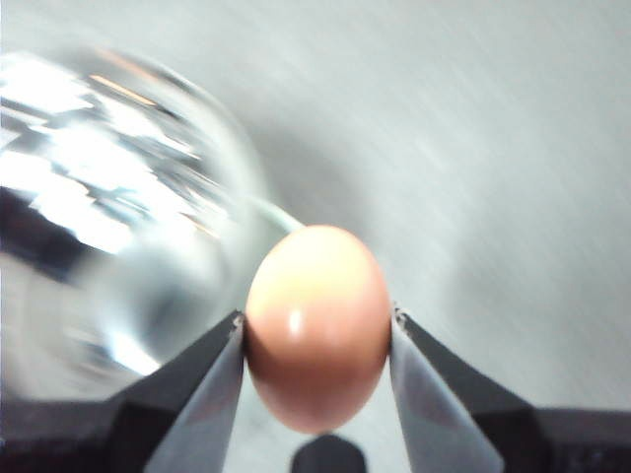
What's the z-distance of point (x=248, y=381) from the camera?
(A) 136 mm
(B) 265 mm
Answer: B
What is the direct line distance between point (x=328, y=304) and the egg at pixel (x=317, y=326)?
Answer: 6 mm
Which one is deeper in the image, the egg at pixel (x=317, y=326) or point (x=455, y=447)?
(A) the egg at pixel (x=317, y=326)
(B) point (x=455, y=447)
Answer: A
